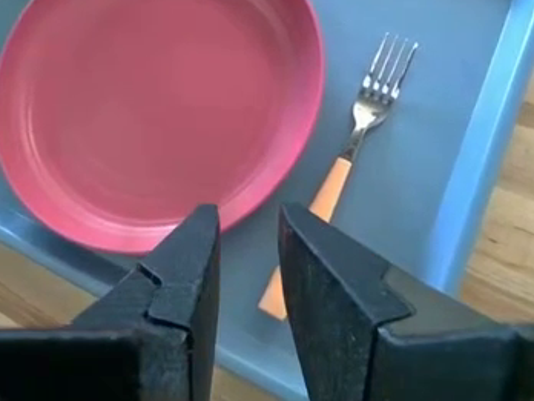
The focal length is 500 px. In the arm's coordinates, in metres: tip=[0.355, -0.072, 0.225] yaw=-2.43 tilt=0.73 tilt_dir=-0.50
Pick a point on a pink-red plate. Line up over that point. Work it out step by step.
Pink-red plate: pixel (158, 83)
Spot straight below the gripper: (331, 275)
Offset right in the picture ~ -0.120 m
Offset up in the picture ~ 0.143 m
Picture right, in the arm's axes = (cos(yaw), sin(yaw)) = (cos(-2.43), sin(-2.43)) = (-0.757, -0.653)
Picture up, in the arm's axes = (-sin(yaw), cos(yaw)) = (0.653, -0.757)
Move = offset right * picture right + offset up * picture up = -0.120 * (-0.757, -0.653) + 0.143 * (0.653, -0.757) = (0.184, -0.030) m
New position = tip + move = (0.355, -0.072) + (0.184, -0.030) = (0.539, -0.102) m
Length of the move = sqrt(0.184**2 + (-0.030)**2) = 0.186 m
Already lined up (within 0.02 m)? 0.186 >= 0.02, so no
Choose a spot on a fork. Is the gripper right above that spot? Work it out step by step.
Fork: pixel (358, 145)
Spot straight below the gripper: (331, 275)
Offset right in the picture ~ 0.023 m
Offset up in the picture ~ 0.085 m
Picture right, in the arm's axes = (cos(yaw), sin(yaw)) = (cos(-2.43), sin(-2.43)) = (-0.757, -0.653)
Picture up, in the arm's axes = (-sin(yaw), cos(yaw)) = (0.653, -0.757)
Move = offset right * picture right + offset up * picture up = 0.023 * (-0.757, -0.653) + 0.085 * (0.653, -0.757) = (0.038, -0.079) m
New position = tip + move = (0.355, -0.072) + (0.038, -0.079) = (0.393, -0.151) m
Length of the move = sqrt(0.038**2 + (-0.079)**2) = 0.088 m
Lined up (within 0.02 m)? 0.088 >= 0.02, so no
